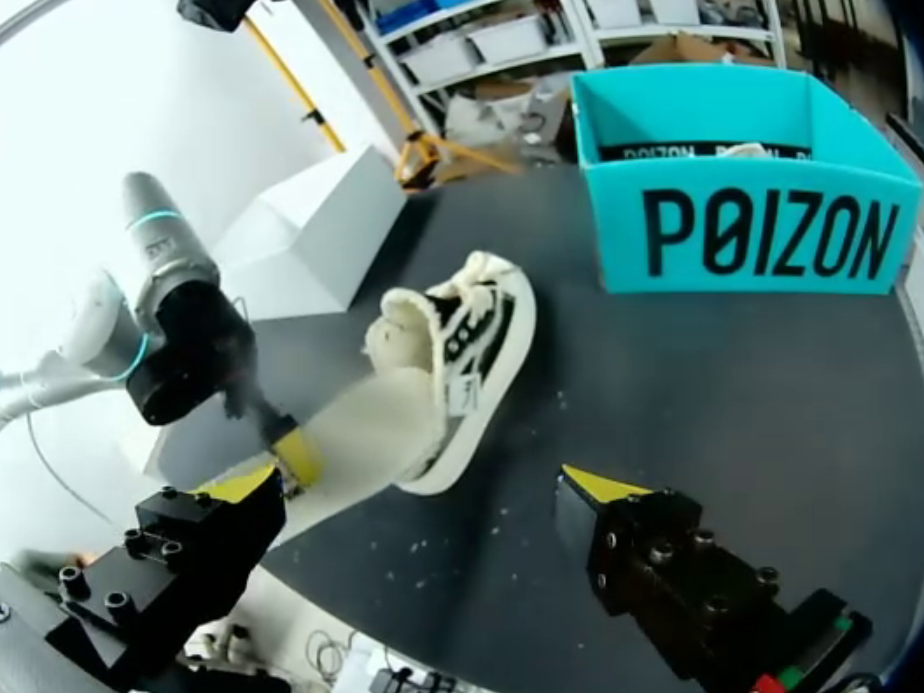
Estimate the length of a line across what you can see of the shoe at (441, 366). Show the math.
Real size ≈ 13.7 cm
Endpoints: (370, 329), (499, 398)
Apparent size = sqrt((499 - 370)^2 + (398 - 329)^2) = 146 px
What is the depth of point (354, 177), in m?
0.564
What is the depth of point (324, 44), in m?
1.546
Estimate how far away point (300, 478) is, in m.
0.247
